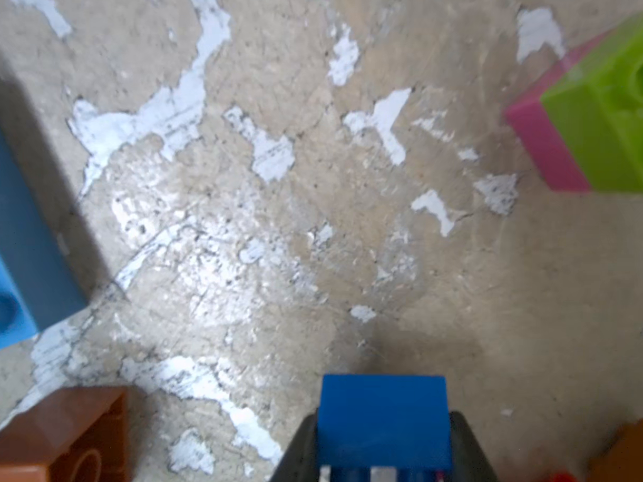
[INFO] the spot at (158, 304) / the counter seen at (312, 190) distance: 2.2 inches
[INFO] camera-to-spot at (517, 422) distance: 4.8 inches
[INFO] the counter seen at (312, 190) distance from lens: 4.4 inches
